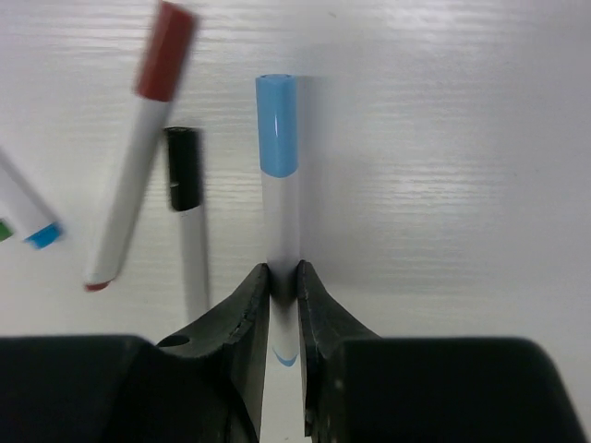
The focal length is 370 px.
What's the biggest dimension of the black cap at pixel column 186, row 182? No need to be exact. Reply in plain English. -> Estimated 3 cm.
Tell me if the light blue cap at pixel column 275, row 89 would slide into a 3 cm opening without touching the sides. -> Yep
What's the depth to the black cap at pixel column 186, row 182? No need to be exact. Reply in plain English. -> Maybe 14 cm.
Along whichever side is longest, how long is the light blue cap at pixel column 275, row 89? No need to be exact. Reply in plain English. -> Probably 3 cm.
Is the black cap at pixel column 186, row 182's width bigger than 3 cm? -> Nope
